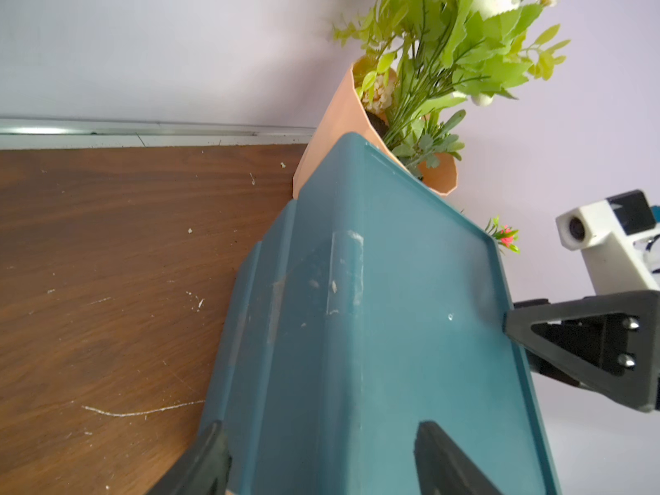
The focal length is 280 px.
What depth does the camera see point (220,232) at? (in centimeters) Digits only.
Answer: 35.1
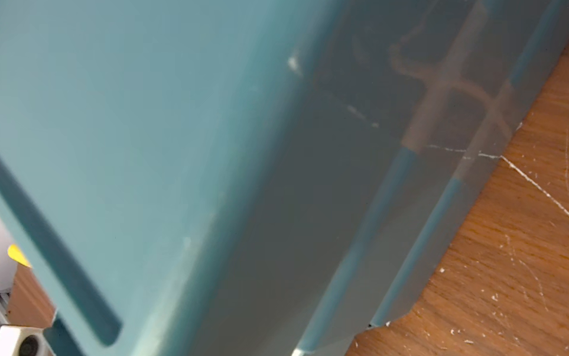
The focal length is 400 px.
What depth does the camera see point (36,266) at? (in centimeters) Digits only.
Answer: 10.0
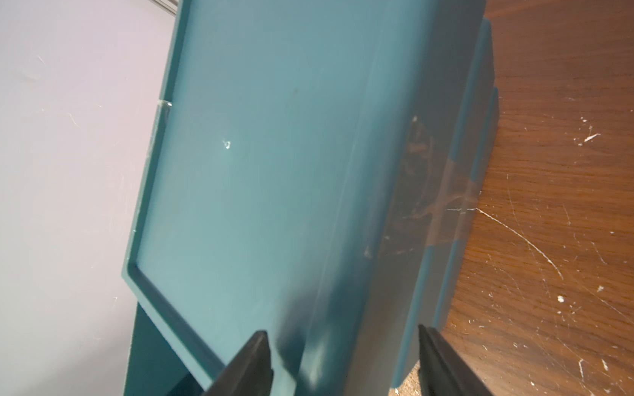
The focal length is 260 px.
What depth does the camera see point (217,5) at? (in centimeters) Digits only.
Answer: 15.9
